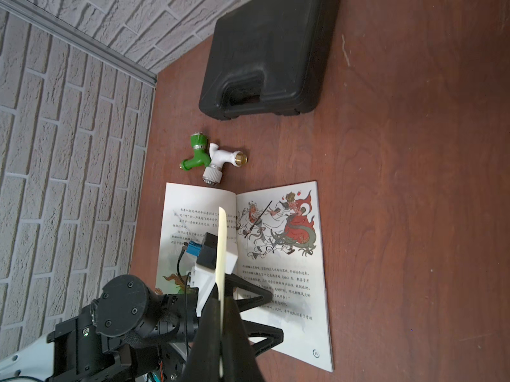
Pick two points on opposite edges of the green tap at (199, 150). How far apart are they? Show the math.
Physical span ≈ 7.3 cm
Edge pixels: (194, 166), (205, 136)
Span in pixels = sqrt((205 - 194)^2 + (166 - 136)^2) = 32 px
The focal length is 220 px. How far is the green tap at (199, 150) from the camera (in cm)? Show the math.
Distance from the camera = focal length * physical span / span in pixels = 220 * 7.3 / 32 = 50.2 cm
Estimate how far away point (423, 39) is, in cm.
25.1
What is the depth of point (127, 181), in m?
0.804
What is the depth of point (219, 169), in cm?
45.9
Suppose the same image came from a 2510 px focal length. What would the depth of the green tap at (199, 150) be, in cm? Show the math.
Distance from the camera = focal length * physical span / span in pixels = 2510 * 7.3 / 32 = 572.6 cm
